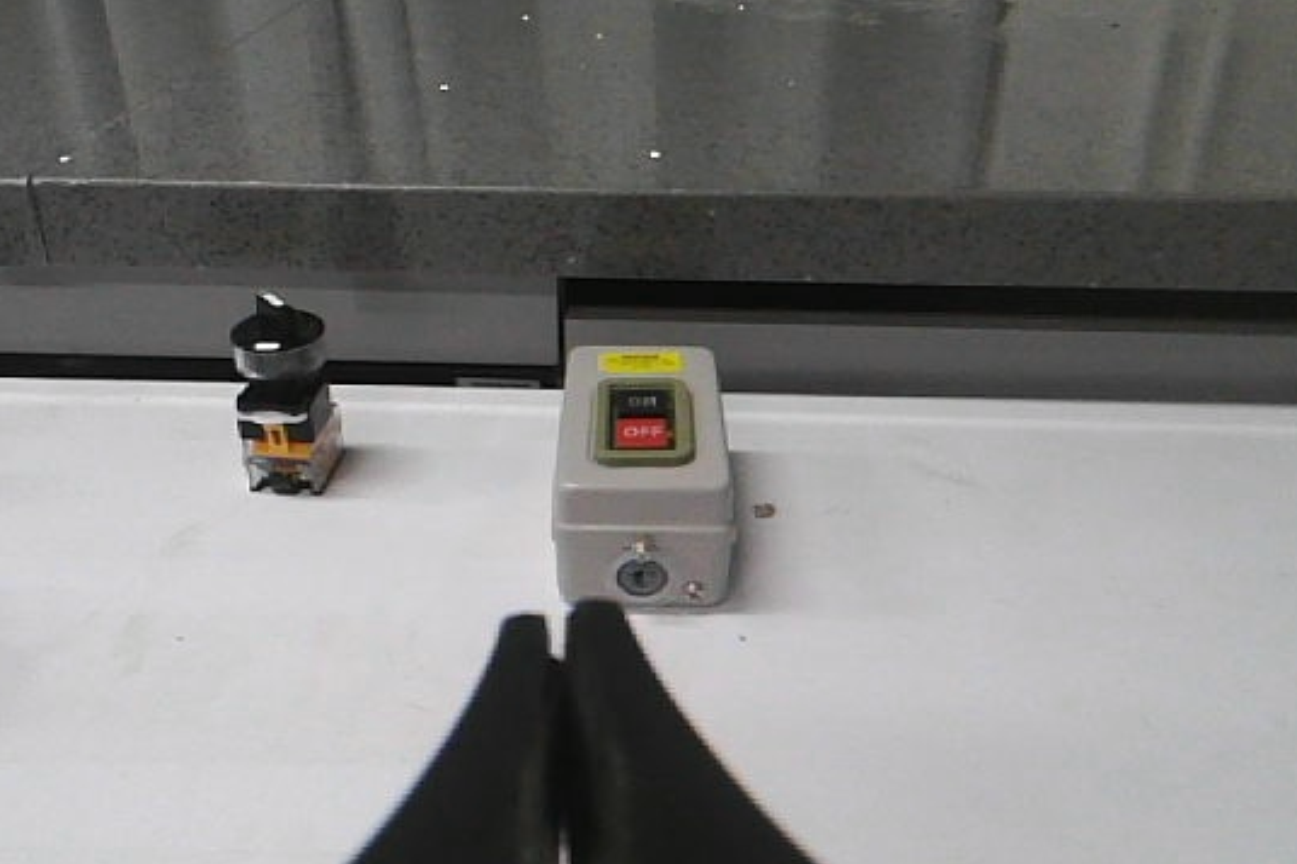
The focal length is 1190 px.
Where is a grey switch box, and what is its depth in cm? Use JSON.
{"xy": [642, 473], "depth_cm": 38.4}
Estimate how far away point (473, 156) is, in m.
0.531
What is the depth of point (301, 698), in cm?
36.9
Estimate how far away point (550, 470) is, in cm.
48.0
